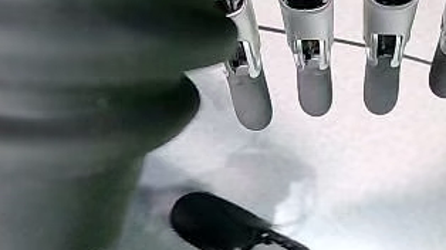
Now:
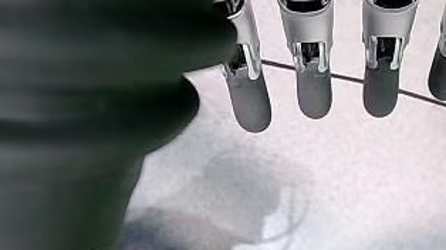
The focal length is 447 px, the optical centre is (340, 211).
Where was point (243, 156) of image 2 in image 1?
hidden
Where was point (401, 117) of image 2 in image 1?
hidden
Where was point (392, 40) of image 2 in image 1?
on the gripper
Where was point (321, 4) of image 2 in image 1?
on the gripper
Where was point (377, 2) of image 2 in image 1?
on the gripper
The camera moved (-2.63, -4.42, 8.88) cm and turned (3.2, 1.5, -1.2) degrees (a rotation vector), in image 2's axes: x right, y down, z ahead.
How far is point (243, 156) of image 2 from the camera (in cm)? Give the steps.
Match in image 1: hidden, so can't triangulate
Estimated depth: about 51.1 cm
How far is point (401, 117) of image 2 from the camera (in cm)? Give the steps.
Match in image 1: hidden, so can't triangulate
Estimated depth: about 55.0 cm
